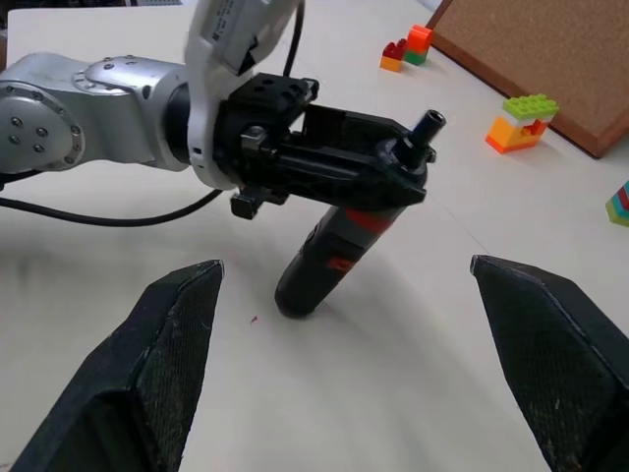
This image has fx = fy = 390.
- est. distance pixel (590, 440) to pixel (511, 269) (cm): 3.5
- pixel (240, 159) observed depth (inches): 7.8
